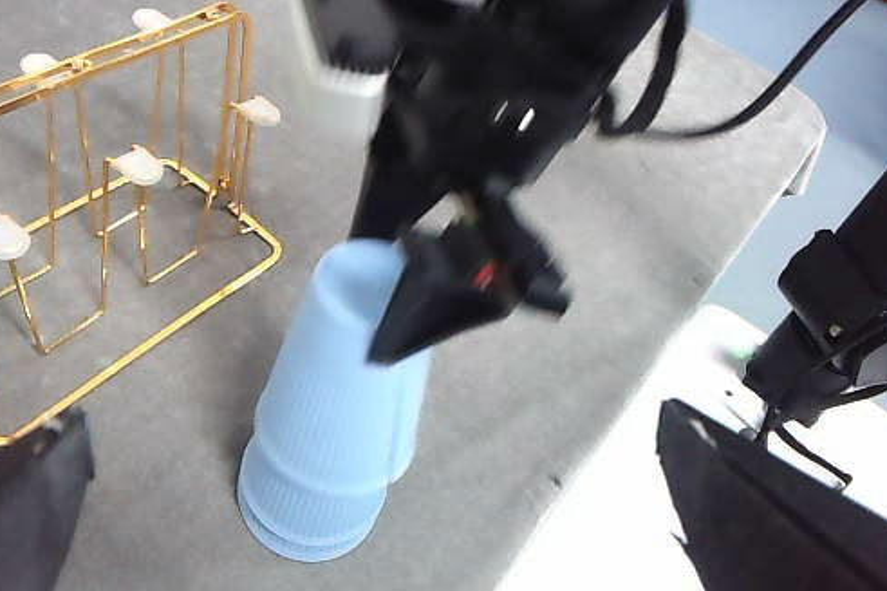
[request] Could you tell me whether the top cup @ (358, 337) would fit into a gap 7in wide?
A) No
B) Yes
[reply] B
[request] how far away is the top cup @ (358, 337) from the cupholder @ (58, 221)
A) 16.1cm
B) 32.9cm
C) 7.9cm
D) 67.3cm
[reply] B
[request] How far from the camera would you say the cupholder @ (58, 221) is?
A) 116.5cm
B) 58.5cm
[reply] B
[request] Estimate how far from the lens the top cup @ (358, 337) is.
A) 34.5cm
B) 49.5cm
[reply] A
